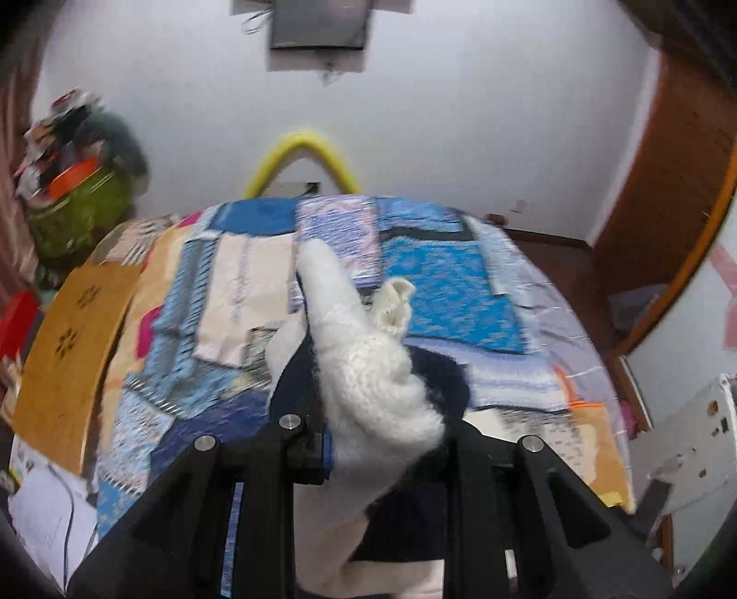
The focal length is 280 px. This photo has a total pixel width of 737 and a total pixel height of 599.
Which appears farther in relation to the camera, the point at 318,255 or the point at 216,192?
the point at 216,192

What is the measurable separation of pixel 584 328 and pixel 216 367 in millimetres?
1628

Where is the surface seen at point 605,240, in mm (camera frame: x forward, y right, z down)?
(1563, 1802, -431)

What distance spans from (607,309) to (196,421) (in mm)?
2028

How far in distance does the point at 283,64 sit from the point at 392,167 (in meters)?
0.733

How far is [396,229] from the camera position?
1.892ft

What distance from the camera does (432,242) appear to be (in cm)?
56.9

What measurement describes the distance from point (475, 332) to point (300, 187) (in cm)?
117.4

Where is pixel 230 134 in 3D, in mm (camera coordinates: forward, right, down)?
(1038, -645, -757)

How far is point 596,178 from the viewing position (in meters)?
1.380

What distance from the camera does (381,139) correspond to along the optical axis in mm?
1184

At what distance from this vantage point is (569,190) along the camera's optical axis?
1.454m

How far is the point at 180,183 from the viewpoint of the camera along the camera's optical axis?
3.751 feet

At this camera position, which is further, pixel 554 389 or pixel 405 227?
pixel 405 227

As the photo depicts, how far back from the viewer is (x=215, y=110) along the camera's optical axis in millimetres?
935

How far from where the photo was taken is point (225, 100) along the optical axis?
911mm

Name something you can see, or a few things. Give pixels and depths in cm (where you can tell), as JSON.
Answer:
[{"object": "yellow hoop", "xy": [302, 143]}, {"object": "patterned bedspread", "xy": [452, 286], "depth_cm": 51.8}, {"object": "wooden board", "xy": [69, 360]}]

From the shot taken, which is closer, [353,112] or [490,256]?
[490,256]
